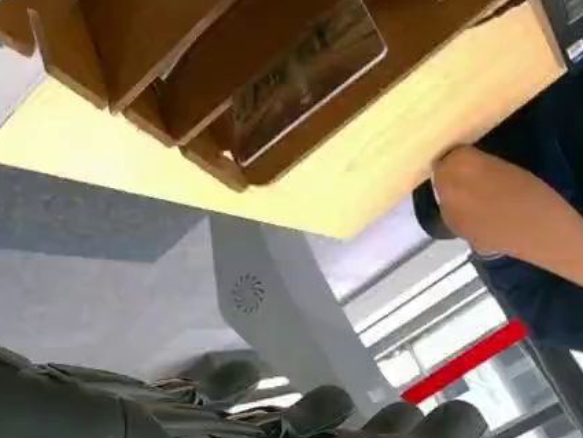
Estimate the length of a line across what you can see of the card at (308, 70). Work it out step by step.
Real size ≈ 5.8 cm
Opposite edges: (230, 132), (373, 20)
Size in pixels = sqrt((373 - 230)^2 + (132 - 20)^2) = 182 px
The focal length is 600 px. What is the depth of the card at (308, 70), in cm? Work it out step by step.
Depth = focal length * real size / size in pixels = 600 * 5.8 / 182 = 19.1 cm
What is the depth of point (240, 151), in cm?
18.6
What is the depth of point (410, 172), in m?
0.63
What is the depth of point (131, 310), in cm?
255.6
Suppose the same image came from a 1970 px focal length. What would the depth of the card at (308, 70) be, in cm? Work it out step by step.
Depth = focal length * real size / size in pixels = 1970 * 5.8 / 182 = 62.8 cm
